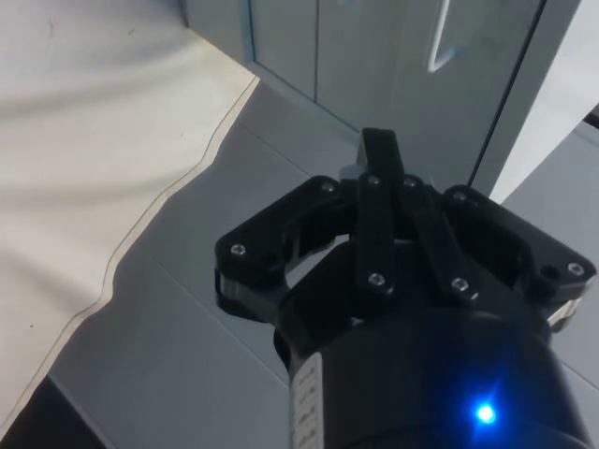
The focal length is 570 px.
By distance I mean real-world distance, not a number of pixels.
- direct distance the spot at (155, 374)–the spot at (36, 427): 36.9 cm.
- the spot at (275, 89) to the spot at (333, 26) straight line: 12.1 cm.
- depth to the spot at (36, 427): 144.4 cm.
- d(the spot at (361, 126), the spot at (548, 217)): 82.8 cm.
